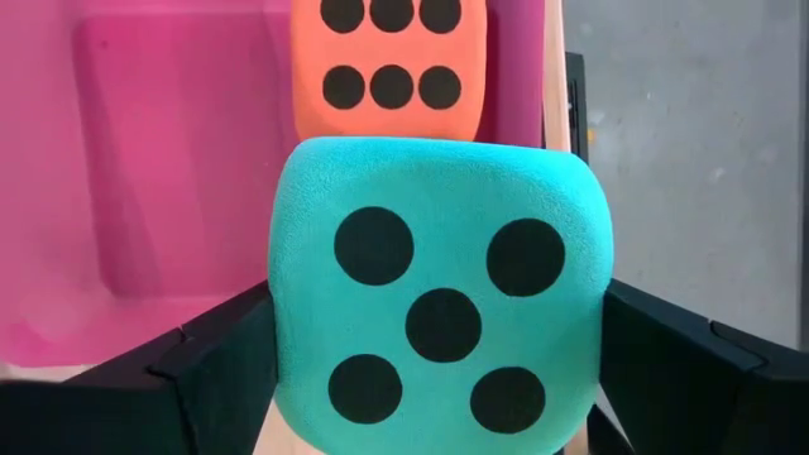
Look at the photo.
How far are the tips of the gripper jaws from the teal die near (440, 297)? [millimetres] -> That's about 20 millimetres.
